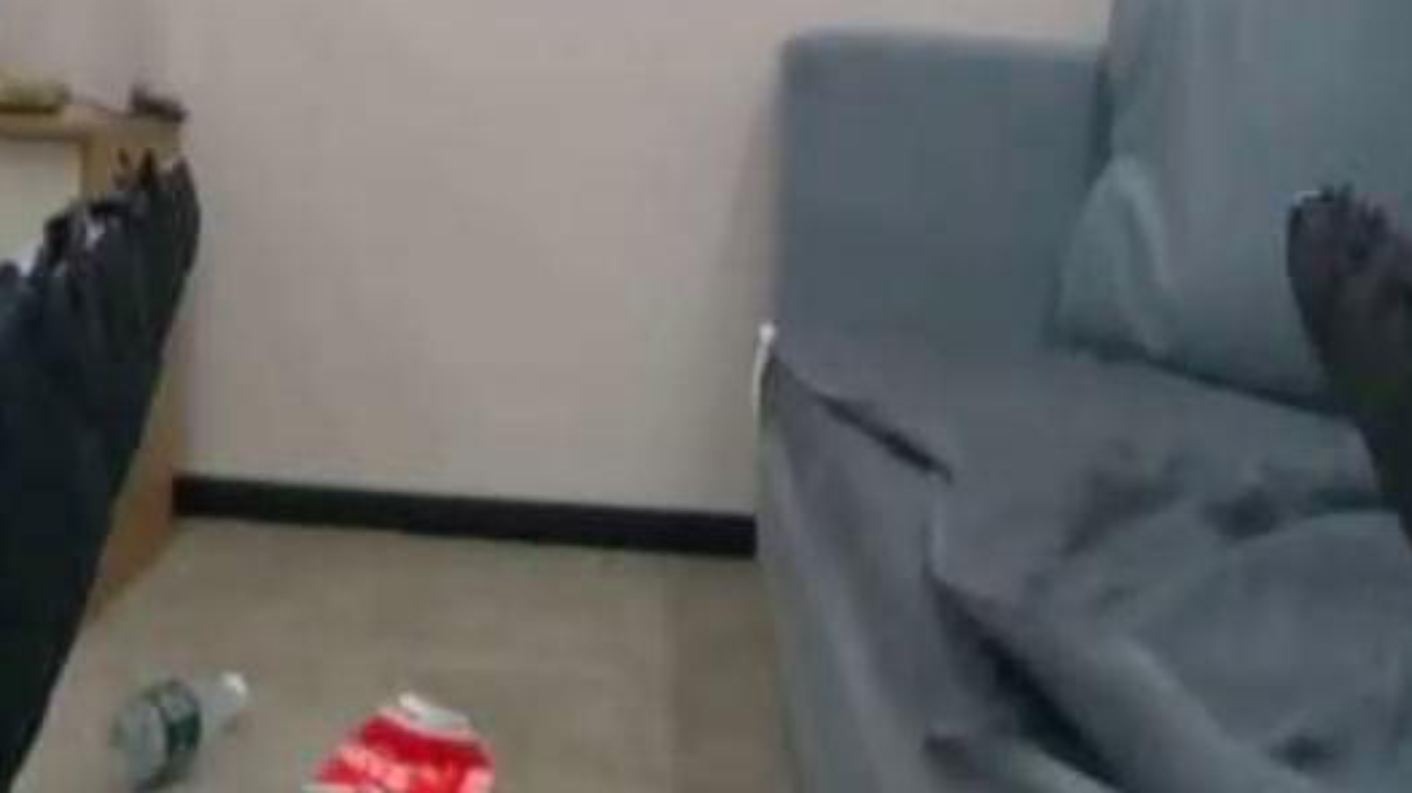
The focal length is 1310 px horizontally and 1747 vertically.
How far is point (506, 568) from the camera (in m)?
1.804
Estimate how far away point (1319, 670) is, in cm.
65.6
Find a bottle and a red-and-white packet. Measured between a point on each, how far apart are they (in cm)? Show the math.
Bottle: at (170, 719), depth ≈ 120.7 cm
Red-and-white packet: at (412, 767), depth ≈ 121.2 cm
Offset in the image plane ≈ 22.6 cm
Depth offset = 121.2 − 120.7 = 0.5 cm
Straight-line distance = √(offset in the image plane² + depth offset²) = √(22.6² + 0.5²) = 22.6 cm
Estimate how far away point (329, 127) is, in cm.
187.6
